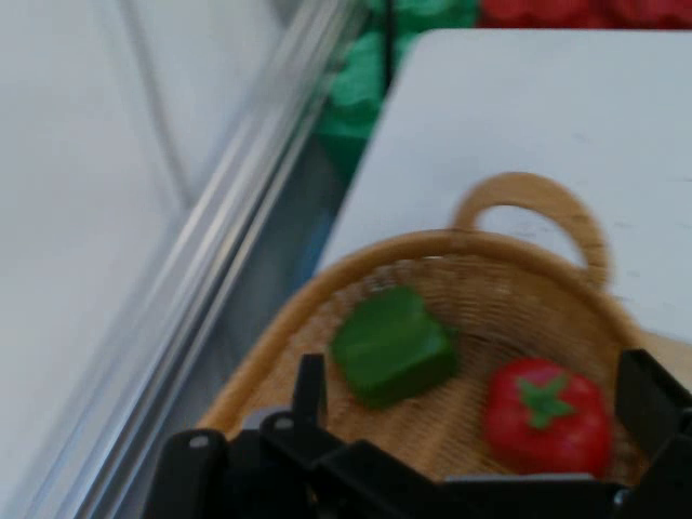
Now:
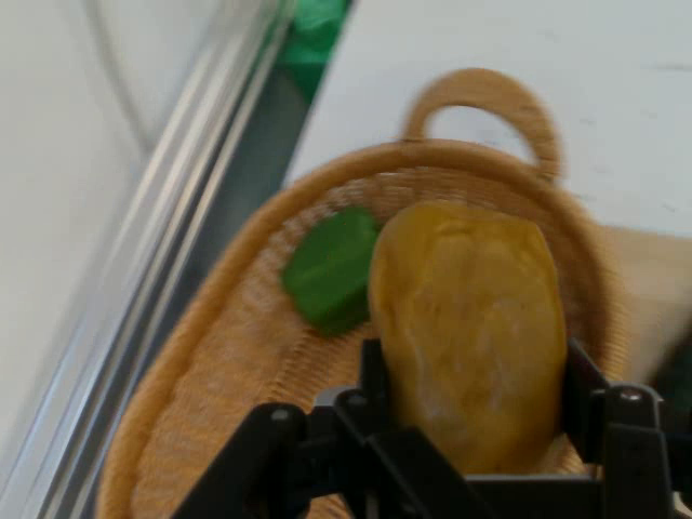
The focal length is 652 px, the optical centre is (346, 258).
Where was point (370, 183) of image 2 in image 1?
[417, 264]
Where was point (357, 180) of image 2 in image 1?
[405, 260]
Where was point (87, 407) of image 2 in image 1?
[110, 455]
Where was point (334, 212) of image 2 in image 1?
[380, 288]
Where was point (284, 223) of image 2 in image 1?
[334, 294]
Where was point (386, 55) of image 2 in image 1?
[424, 140]
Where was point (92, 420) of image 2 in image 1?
[113, 468]
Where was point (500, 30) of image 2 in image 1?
[533, 127]
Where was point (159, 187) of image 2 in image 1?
[197, 244]
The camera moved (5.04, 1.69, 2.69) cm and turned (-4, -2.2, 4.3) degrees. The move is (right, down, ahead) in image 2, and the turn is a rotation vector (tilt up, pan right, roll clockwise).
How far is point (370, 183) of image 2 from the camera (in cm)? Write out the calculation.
Match in image 1: (417, 264)
Lens distortion: small
With the camera's turn undone = (417, 264) rotated by (4, 2.2, -4.3) degrees = (441, 212)
Shift in x = 441 - 370 = 71 px
Pixels from centre = 441 - 346 = 95 px
Depth = (focal length * move right - pixels from centre * move ahead) / shift = (652 * 5.04 - 95 * 2.69) / 71 = (3286.08 - 255.55) / 71 = 3030.53 / 71 = 42.7 cm
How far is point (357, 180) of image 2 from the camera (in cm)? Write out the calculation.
Match in image 1: (405, 260)
Lens distortion: small
With the camera's turn undone = (405, 260) rotated by (4, 2.2, -4.3) degrees = (429, 209)
Shift in x = 429 - 357 = 72 px
Pixels from centre = 429 - 346 = 83 px
Depth = (focal length * move right - pixels from centre * move ahead) / shift = (652 * 5.04 - 83 * 2.69) / 72 = (3286.08 - 223.27) / 72 = 3062.81 / 72 = 42.5 cm
